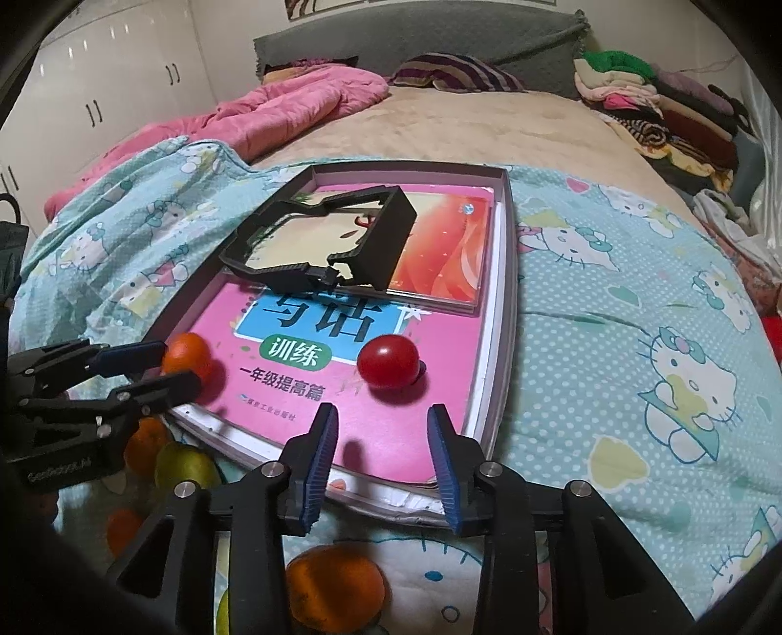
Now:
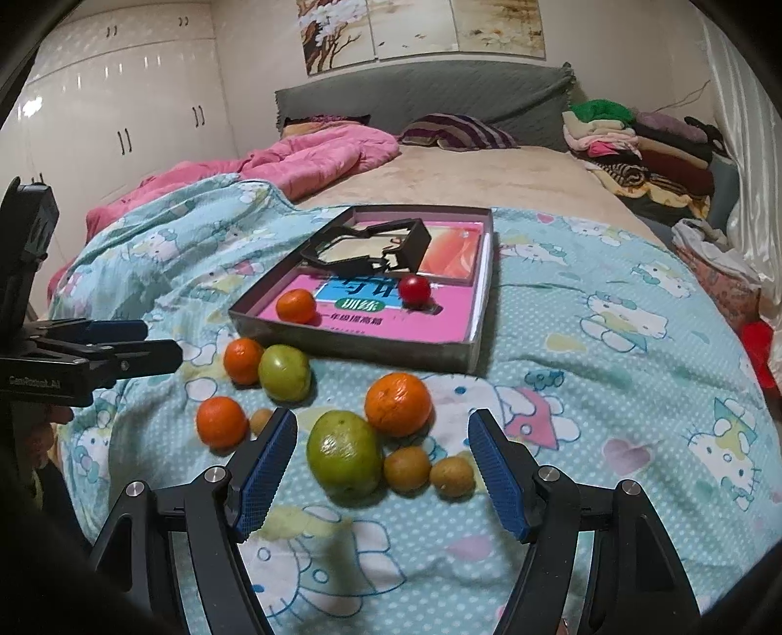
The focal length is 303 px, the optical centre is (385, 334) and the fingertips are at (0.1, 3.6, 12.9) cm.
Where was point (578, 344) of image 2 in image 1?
[637, 459]
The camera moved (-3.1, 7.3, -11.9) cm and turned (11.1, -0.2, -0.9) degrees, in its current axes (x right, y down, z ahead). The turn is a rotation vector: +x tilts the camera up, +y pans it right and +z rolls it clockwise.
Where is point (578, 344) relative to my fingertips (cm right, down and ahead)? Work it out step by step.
Same point in image 1: (637, 459)
Lens distortion: too large to triangulate
Depth ≈ 20.2 cm
Right of the camera ≈ 15.1 cm
Down from the camera ≈ 0.7 cm
From the fingertips = (right, down, depth) − fingertips = (15.1, 0.7, 20.2) − (0.1, 3.6, 12.9) = (15.0, -2.9, 7.3) cm
Between the fingers? no
